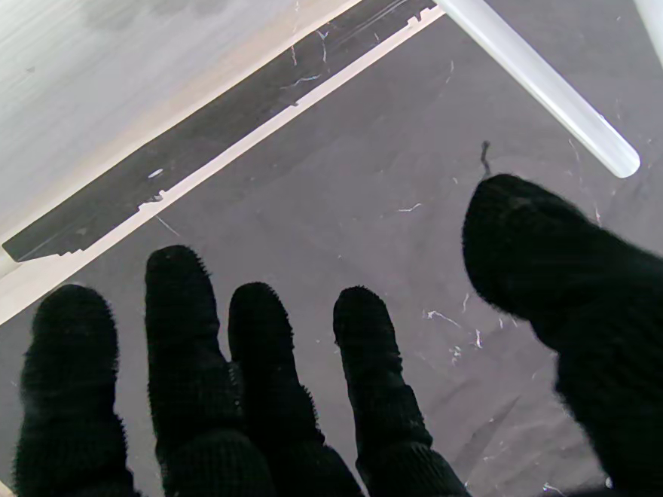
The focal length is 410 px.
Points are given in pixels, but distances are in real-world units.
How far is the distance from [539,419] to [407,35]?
470 millimetres

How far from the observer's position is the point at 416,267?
0.461 m

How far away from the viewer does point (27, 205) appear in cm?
36.5

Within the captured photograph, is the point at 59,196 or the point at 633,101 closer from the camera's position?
the point at 59,196

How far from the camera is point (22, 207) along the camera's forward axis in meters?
0.363

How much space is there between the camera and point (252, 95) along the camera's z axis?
429 mm

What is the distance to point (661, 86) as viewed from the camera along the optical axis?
0.511 metres

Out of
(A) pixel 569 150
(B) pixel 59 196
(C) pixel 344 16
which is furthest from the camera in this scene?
(A) pixel 569 150

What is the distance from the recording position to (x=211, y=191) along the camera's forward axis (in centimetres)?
42.7

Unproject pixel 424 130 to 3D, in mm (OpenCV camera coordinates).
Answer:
(103, -131, 458)

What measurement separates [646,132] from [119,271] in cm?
63.4

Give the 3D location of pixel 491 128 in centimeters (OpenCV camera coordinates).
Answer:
(18.3, -13.7, 47.1)

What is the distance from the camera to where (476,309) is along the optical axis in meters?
0.473

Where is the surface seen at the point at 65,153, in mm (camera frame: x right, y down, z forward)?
(-217, -77, 335)

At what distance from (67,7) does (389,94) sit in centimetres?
31.6

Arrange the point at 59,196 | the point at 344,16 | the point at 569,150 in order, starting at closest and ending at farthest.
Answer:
the point at 59,196
the point at 344,16
the point at 569,150

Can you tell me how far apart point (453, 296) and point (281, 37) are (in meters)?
0.333

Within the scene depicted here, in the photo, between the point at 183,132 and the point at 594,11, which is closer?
the point at 183,132

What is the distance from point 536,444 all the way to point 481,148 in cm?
35.8

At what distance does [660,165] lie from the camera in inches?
20.07

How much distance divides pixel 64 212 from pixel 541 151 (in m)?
0.520

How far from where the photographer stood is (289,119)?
1.432ft

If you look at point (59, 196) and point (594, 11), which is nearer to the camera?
point (59, 196)
